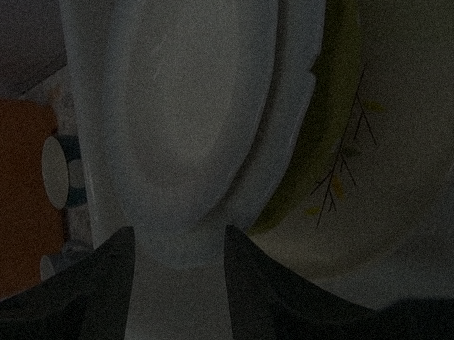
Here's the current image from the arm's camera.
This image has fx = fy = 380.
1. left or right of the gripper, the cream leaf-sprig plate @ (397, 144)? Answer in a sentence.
I'm going with right.
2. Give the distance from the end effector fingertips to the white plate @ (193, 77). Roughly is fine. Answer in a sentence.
I'd put it at 12 centimetres.
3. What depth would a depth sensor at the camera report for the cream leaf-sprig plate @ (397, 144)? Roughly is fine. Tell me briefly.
Estimated at 17 centimetres.
